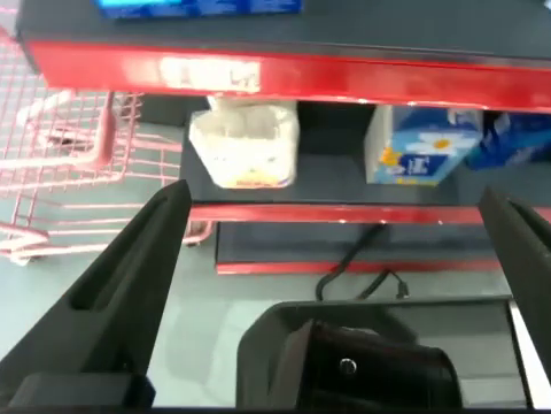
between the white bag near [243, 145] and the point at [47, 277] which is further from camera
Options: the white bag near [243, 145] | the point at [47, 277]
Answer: the point at [47, 277]
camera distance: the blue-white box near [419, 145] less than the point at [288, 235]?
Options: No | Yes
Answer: Yes
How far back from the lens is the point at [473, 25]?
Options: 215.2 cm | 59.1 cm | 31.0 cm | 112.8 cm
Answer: 31.0 cm
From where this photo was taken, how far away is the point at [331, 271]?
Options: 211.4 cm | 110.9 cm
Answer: 110.9 cm
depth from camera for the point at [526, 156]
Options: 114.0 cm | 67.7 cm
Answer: 67.7 cm
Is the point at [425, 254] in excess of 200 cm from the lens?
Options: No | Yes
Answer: No
